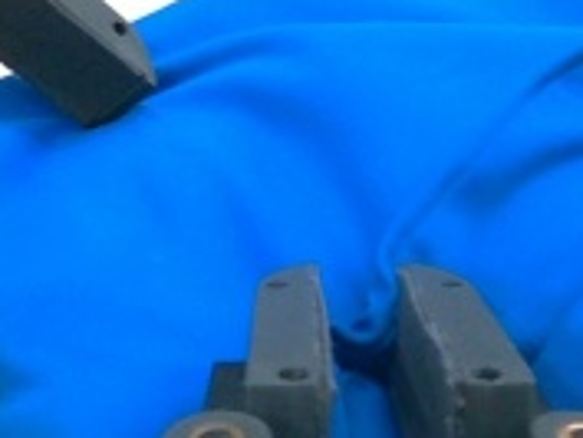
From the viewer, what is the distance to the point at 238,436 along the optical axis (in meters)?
0.065

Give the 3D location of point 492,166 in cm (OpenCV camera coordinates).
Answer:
(3.1, -0.8, 11.1)

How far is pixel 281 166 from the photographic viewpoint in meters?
0.121

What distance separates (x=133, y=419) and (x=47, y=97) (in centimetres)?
7.2

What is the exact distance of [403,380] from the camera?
0.295 feet

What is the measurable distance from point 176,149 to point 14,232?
0.031 meters

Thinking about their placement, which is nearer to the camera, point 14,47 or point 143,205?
point 143,205

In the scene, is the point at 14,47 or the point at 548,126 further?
the point at 14,47

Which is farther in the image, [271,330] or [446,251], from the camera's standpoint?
[446,251]

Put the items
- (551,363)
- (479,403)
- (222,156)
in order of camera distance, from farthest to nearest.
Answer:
1. (222,156)
2. (551,363)
3. (479,403)

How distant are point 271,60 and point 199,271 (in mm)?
51

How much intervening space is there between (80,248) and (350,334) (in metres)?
0.041

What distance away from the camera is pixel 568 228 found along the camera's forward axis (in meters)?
0.105

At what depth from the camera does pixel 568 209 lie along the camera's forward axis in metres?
0.108

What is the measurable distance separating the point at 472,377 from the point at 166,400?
0.041 m

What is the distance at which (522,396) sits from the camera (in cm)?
7.0

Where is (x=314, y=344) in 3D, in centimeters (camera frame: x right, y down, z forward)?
(0.2, 1.3, 7.5)

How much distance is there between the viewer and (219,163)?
0.401 ft

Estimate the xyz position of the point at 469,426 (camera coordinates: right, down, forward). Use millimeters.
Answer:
(18, 21, 71)

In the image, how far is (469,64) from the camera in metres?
0.127

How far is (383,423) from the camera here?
3.73 inches

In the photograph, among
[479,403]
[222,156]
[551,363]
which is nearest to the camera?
[479,403]
